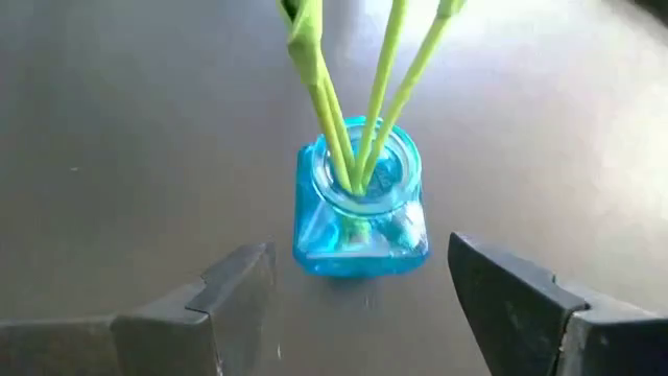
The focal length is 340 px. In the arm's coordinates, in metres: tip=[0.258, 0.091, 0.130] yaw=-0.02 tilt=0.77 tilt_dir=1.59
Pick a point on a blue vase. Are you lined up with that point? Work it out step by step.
Blue vase: at (360, 204)
Where the gripper would land if it went straight down: (361, 296)
Offset right in the picture ~ -0.002 m
Offset up in the picture ~ 0.024 m
Picture right, in the arm's axes = (cos(yaw), sin(yaw)) = (cos(-0.02), sin(-0.02)) = (1.000, -0.020)
Picture up, in the arm's axes = (-sin(yaw), cos(yaw)) = (0.020, 1.000)
Move = offset right * picture right + offset up * picture up = -0.002 * (1.000, -0.020) + 0.024 * (0.020, 1.000) = (-0.002, 0.024) m
Target = tip + move = (0.258, 0.091) + (-0.002, 0.024) = (0.256, 0.115) m
Length of the move = sqrt((-0.002)**2 + 0.024**2) = 0.024 m
Lined up (within 0.02 m)? 0.024 >= 0.02, so no
